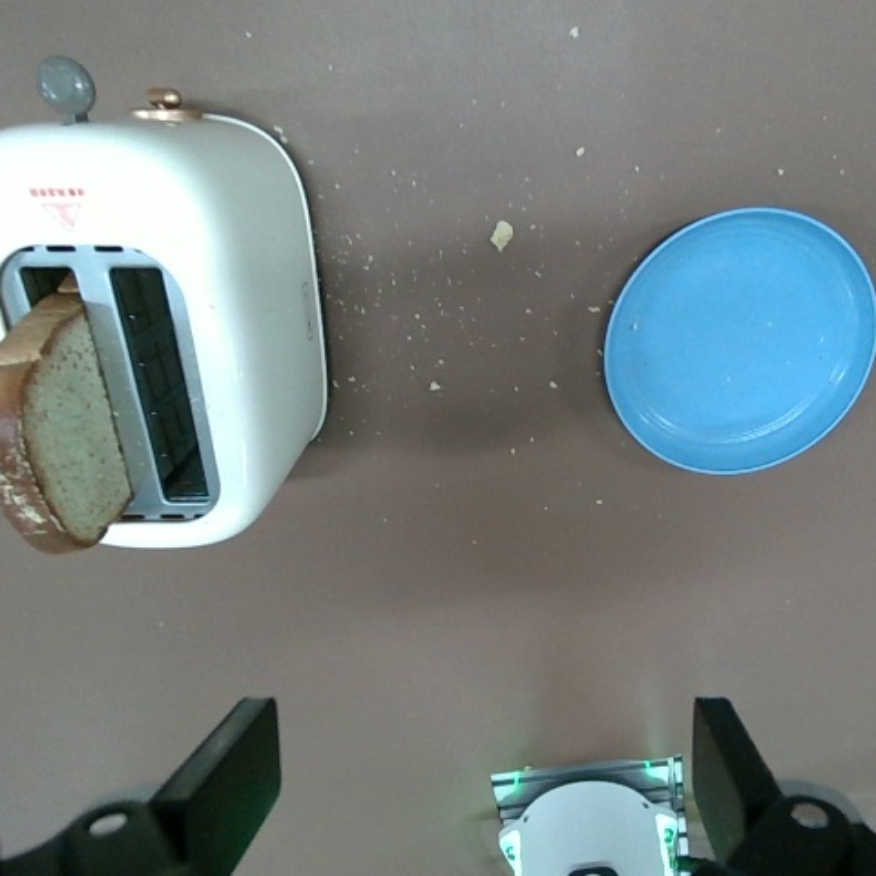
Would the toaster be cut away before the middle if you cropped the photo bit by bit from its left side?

Yes.

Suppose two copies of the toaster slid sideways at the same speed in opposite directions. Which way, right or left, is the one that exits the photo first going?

Left.

